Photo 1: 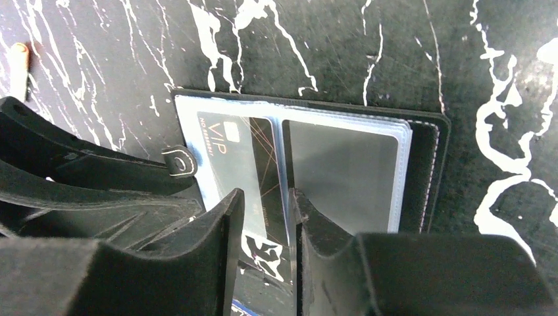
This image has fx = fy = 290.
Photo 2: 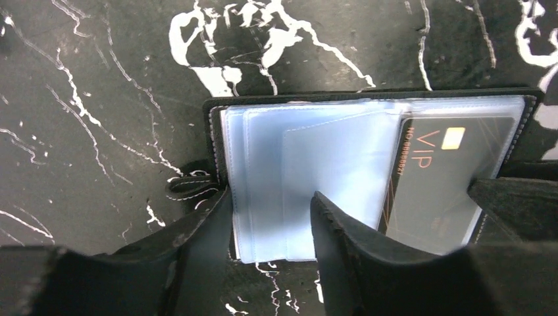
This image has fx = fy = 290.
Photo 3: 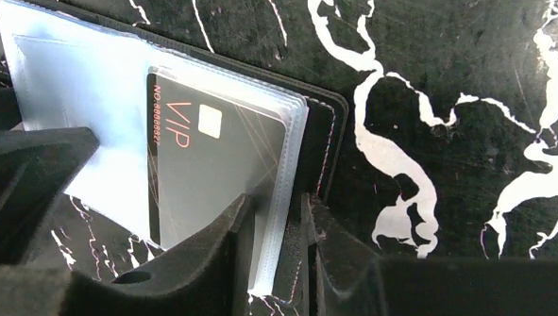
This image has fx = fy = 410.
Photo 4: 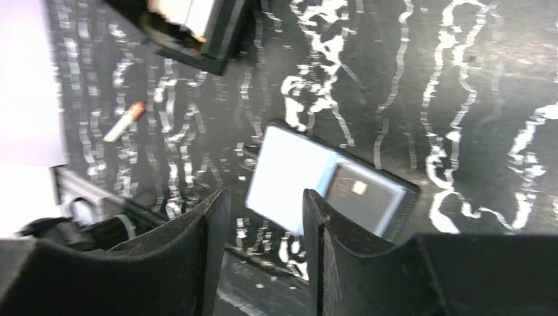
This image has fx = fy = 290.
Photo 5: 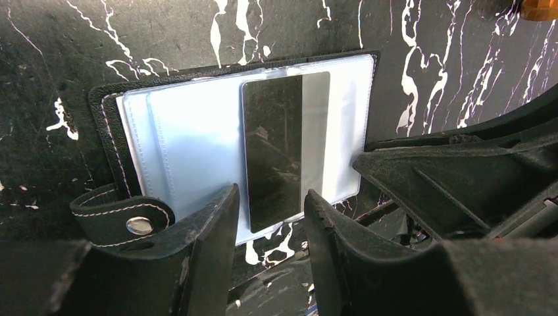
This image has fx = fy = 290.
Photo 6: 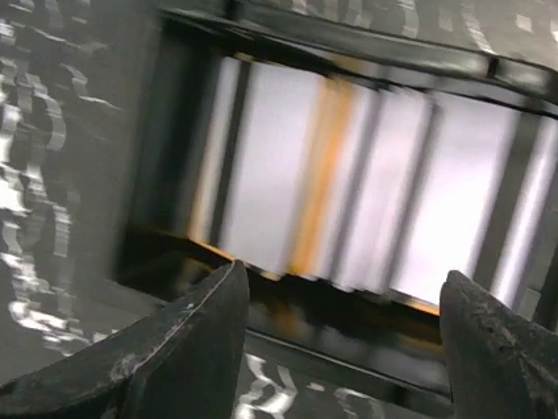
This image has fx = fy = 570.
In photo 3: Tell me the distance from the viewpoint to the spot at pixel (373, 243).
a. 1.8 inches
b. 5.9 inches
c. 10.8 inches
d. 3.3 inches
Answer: b
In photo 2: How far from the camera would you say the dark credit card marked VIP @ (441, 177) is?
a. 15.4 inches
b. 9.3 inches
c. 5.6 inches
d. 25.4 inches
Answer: c
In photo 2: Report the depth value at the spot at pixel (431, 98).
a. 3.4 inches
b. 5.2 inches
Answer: b
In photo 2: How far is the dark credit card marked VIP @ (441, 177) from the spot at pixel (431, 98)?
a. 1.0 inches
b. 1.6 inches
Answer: b
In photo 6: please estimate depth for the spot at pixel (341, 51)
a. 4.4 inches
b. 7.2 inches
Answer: b
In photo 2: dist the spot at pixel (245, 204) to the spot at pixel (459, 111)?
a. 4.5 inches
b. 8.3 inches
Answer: a
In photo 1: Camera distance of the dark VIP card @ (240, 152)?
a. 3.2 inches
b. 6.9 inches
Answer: b
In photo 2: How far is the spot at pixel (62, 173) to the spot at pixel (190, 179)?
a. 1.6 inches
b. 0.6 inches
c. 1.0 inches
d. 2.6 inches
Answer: d
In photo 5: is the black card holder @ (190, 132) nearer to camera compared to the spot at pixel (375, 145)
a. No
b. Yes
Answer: b
